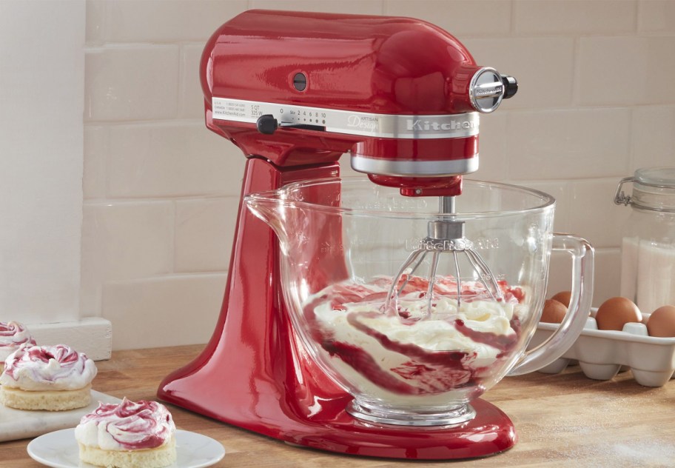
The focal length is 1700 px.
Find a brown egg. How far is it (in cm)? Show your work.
Position in the image: (617, 313)
Edge pixels: (595, 318), (639, 309)
Size in the image = √((639 - 595)² + (318 - 309)²) = 45 px
Physical size ≈ 4.3 cm
Depth = focal length · physical size / size in the image = 1700 · 4.3 / 45 = 162.4 cm
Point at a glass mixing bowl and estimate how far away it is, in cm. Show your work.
Position in the image: (413, 315)
Edge pixels: (283, 267), (585, 321)
Size in the image = √((585 - 283)² + (321 - 267)²) = 307 px
Physical size ≈ 24.5 cm
Depth = focal length · physical size / size in the image = 1700 · 24.5 / 307 = 135.7 cm
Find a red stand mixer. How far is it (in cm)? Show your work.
Position in the image: (303, 140)
Edge pixels: (299, 443), (354, 18)
Size in the image = √((354 - 299)² + (443 - 18)²) = 429 px
Physical size ≈ 34.6 cm
Depth = focal length · physical size / size in the image = 1700 · 34.6 / 429 = 137.1 cm
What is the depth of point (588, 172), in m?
1.852
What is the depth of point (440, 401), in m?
1.357
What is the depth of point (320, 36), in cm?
135.8
